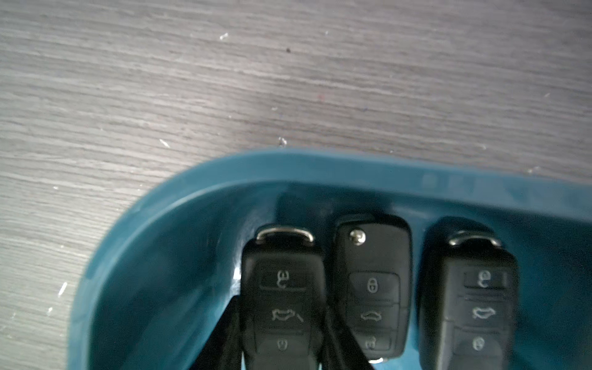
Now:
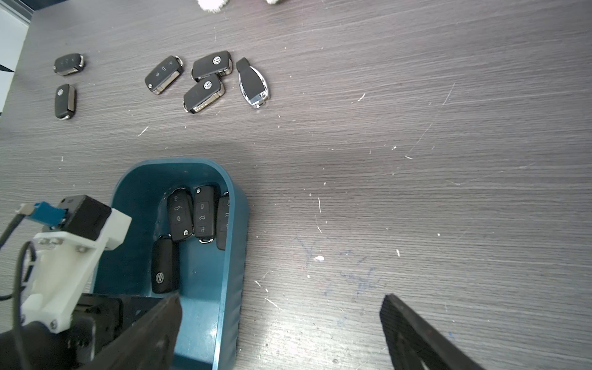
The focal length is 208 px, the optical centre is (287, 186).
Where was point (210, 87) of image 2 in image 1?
out of view
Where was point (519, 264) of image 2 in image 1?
out of view
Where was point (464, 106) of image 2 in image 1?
out of view
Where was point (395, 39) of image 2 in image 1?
out of view
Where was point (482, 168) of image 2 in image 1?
out of view
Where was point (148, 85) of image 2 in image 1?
out of view
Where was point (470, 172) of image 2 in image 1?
out of view
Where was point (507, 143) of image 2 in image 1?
out of view
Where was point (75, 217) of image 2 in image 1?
moved
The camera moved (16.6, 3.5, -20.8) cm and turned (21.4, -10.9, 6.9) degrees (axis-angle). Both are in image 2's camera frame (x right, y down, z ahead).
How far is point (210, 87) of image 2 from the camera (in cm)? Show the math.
Same point in image 1: out of view, so can't triangulate
Depth by eye ≈ 30.7 cm
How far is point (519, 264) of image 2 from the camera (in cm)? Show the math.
Same point in image 1: out of view, so can't triangulate
Depth by eye ≈ 18.7 cm
